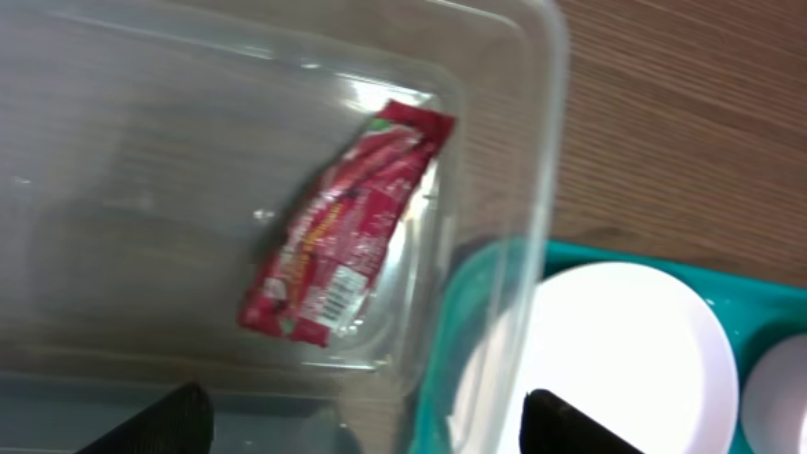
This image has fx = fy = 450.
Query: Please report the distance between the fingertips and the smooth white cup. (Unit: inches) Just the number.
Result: 12.5
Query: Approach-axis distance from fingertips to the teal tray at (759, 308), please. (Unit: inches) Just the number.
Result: 7.1
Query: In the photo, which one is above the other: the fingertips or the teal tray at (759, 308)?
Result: the teal tray at (759, 308)
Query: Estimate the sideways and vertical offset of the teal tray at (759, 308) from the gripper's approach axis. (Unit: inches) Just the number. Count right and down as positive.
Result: 10.5, 3.8
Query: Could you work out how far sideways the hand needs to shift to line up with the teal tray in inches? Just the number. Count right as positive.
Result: 10.5
